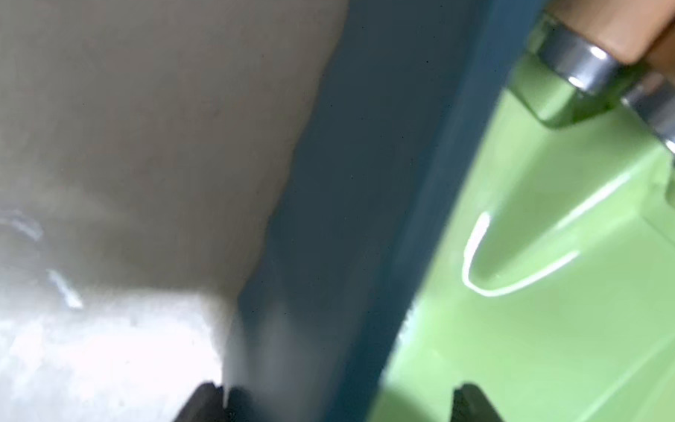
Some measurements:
> Depth comparison between the spot at pixel (577, 85) and the spot at pixel (200, 317): which is farther?
The spot at pixel (200, 317).
> How far does the spot at pixel (562, 96) lie from the point of view of this shot? Round it.
10 centimeters.
> From this vantage point, how far off is the spot at pixel (667, 299)? Round it.
12 centimeters.
